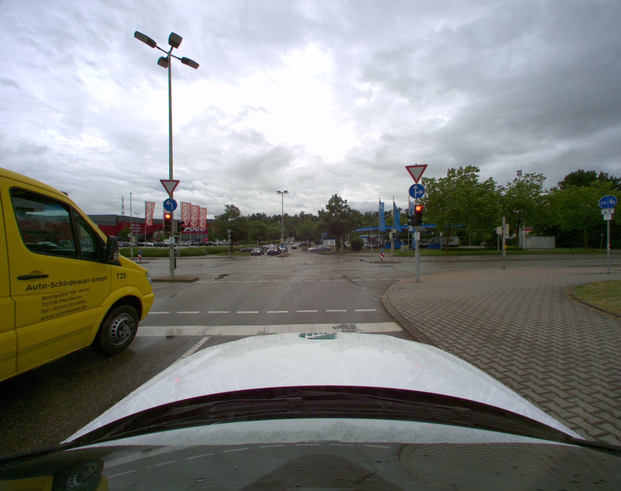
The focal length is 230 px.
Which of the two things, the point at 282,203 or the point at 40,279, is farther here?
the point at 282,203

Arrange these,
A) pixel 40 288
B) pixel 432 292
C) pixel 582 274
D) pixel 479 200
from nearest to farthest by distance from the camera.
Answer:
pixel 40 288
pixel 432 292
pixel 582 274
pixel 479 200

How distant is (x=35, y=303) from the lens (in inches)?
91.1

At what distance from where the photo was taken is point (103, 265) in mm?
3108

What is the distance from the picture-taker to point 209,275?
1278cm

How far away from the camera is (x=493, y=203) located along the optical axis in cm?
3402

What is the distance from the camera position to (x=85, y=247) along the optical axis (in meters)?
2.91

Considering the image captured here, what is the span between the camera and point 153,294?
414cm

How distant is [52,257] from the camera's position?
97.8 inches

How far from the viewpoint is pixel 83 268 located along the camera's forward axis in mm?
2805

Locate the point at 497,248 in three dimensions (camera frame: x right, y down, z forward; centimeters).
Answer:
(3257, 85, 4138)

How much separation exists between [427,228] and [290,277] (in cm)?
5337

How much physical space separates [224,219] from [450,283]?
147ft

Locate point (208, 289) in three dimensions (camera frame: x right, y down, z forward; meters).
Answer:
(-3.86, 1.63, 8.40)

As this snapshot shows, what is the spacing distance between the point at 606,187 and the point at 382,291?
5490cm

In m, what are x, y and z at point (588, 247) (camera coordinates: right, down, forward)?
(52.95, 0.71, 44.97)

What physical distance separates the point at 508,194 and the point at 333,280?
4357cm

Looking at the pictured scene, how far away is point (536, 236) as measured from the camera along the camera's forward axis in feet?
165

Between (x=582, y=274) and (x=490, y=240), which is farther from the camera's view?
(x=490, y=240)

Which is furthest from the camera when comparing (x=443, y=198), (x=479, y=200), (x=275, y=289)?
(x=443, y=198)

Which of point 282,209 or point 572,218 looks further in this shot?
point 572,218

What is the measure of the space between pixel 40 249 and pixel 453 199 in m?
38.5

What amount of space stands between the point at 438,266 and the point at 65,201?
1842cm
